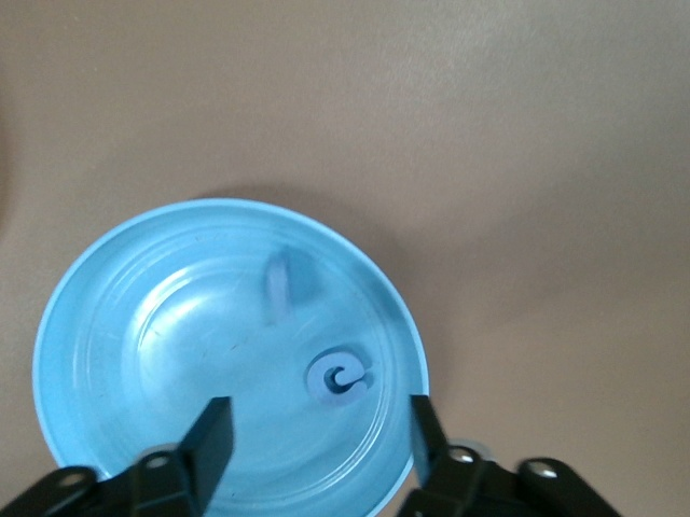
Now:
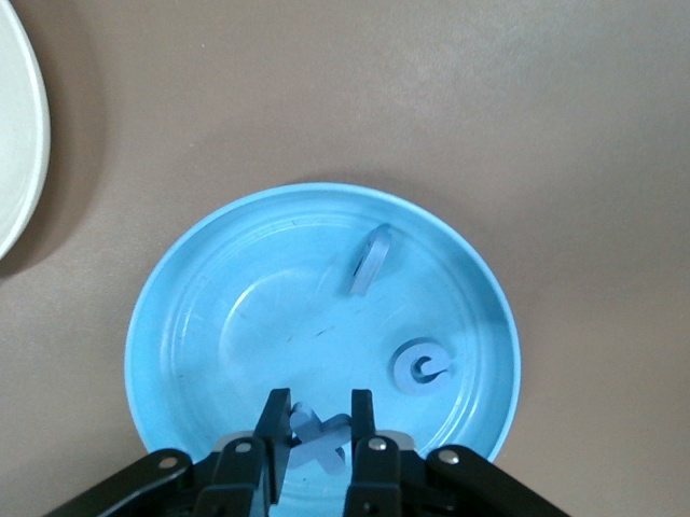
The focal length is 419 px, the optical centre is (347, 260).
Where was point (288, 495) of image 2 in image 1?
[216, 510]
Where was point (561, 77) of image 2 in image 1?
[457, 83]
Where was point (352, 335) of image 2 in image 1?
[266, 348]
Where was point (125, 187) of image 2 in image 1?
[35, 210]
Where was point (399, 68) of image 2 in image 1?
[295, 82]
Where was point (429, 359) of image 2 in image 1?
[342, 369]
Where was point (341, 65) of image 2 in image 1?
[237, 81]
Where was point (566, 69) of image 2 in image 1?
[462, 75]
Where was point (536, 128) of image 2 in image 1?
[436, 135]
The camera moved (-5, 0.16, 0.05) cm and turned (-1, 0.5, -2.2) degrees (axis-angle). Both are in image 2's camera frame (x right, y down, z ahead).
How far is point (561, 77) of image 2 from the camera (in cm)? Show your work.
Match in image 1: (457, 83)
Lens distortion: small
With the camera's turn undone = (457, 83) rotated by (1, -0.5, 2.2) degrees = (461, 79)
Shift in x = 461 - 561 = -100 px
Pixels from centre = 461 - 347 = 114 px
Depth = (focal length × move right - pixels from centre × move ahead) / shift = (419 × (-5) - 114 × 0.05) / (-100) = (-2095 - 5.7) / (-100) = -2100.7 / (-100) = 21.0 cm
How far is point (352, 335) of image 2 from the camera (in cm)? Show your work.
Match in image 1: (266, 348)
Lens distortion: small
With the camera's turn undone = (266, 348) rotated by (1, -0.5, 2.2) degrees = (259, 337)
Shift in x = 259 - 352 = -93 px
Pixels from centre = 259 - 347 = -88 px
Depth = (focal length × move right - pixels from centre × move ahead) / shift = (419 × (-5) - (-88) × 0.05) / (-93) = (-2095 - (-4.4)) / (-93) = -2090.6 / (-93) = 22.5 cm
